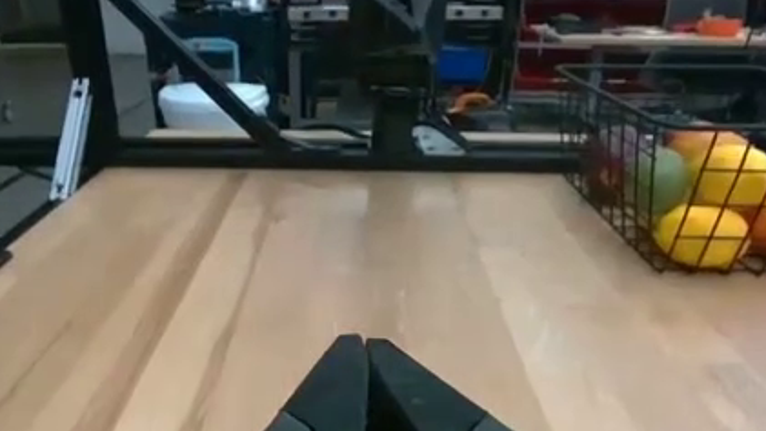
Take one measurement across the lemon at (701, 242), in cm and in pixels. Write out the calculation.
Real size ≈ 4.8 cm
Opposite edges: (701, 206), (701, 266)
Size in the image = 266 − 206 = 60 px
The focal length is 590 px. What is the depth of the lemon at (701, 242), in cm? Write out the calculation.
Depth = focal length × real size ÷ size in the image = 590 × 4.8 ÷ 60 = 47.2 cm
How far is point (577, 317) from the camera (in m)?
0.415
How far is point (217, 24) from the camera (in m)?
2.637
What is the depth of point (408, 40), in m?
0.400
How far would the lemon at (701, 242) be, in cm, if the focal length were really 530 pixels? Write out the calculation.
Depth = focal length × real size ÷ size in the image = 530 × 4.8 ÷ 60 = 42.4 cm
